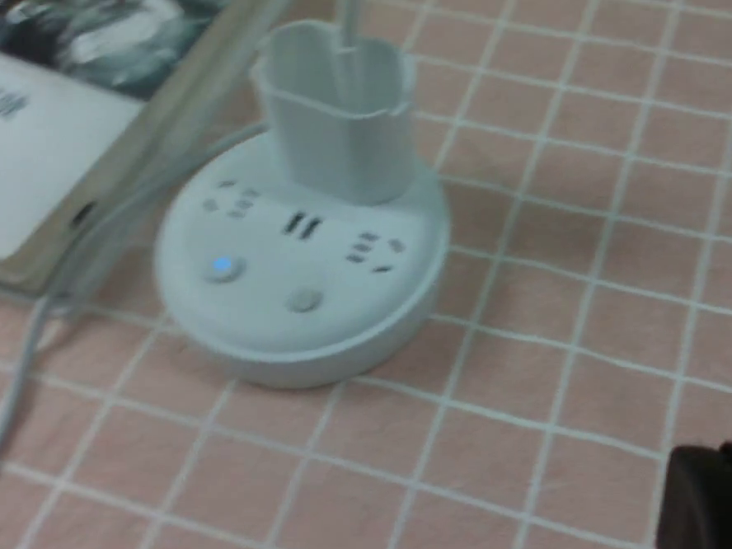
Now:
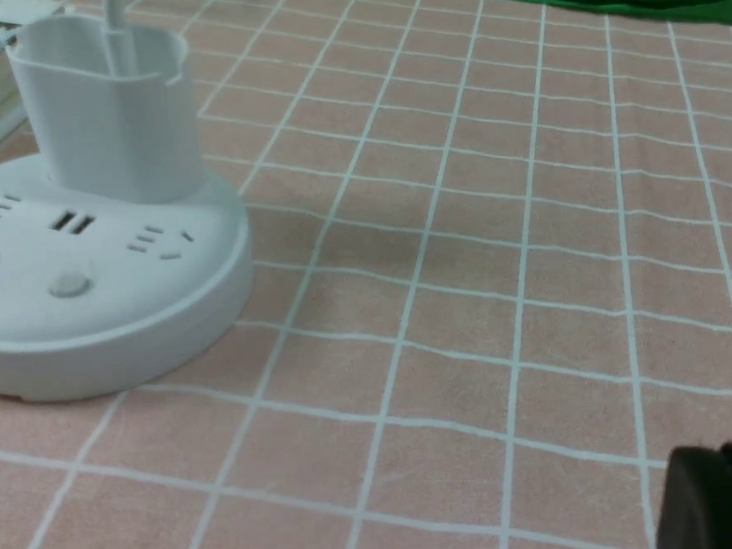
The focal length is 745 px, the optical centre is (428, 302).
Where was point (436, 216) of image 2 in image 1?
[624, 194]
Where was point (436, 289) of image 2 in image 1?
[614, 288]
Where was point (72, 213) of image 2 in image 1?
[302, 215]
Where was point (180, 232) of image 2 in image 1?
[390, 240]
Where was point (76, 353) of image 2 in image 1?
[309, 360]
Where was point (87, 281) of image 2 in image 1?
[318, 296]
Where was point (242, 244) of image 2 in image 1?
[439, 250]
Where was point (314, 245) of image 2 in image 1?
[501, 228]
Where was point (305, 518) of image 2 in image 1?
[484, 516]
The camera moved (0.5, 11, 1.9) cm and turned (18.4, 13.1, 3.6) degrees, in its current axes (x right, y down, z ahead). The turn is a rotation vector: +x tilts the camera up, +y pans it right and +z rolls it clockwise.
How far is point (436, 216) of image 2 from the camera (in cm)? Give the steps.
Match in image 1: (624, 194)
Lens distortion: small
With the camera's turn undone = (624, 194) rotated by (-18.4, -13.1, -3.6) degrees = (449, 429)
Parallax in y = 429 − 216 = 213 px
Pixels from centre = 429 − 302 = 127 px
Depth = (focal length × move down − pixels from centre × move ahead) / parallax = (745 × 11 − 127 × 1.9) / 213 = (8195 − 241.3) / 213 = 7953.7 / 213 = 37.3 cm
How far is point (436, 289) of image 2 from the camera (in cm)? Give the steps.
Match in image 1: (614, 288)
Lens distortion: small
With the camera's turn undone = (614, 288) rotated by (-18.4, -13.1, -3.6) degrees = (449, 525)
Parallax in y = 525 − 289 = 236 px
Pixels from centre = 525 − 302 = 223 px
Depth = (focal length × move down − pixels from centre × move ahead) / parallax = (745 × 11 − 223 × 1.9) / 236 = (8195 − 423.7) / 236 = 7771.3 / 236 = 32.9 cm
